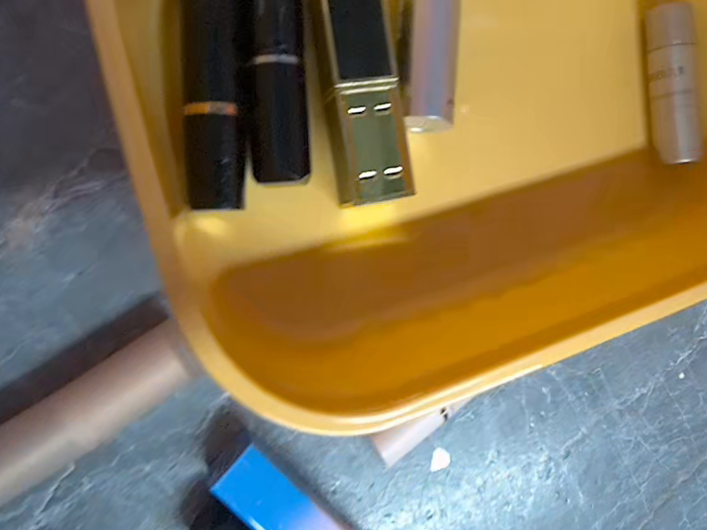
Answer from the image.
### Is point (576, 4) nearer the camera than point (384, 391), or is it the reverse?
Point (384, 391).

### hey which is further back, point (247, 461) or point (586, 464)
Point (586, 464).

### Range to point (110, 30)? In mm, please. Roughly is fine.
Approx. 149 mm.

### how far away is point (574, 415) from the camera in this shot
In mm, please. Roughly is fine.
Approx. 265 mm.

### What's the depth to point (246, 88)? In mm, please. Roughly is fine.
Approx. 206 mm.

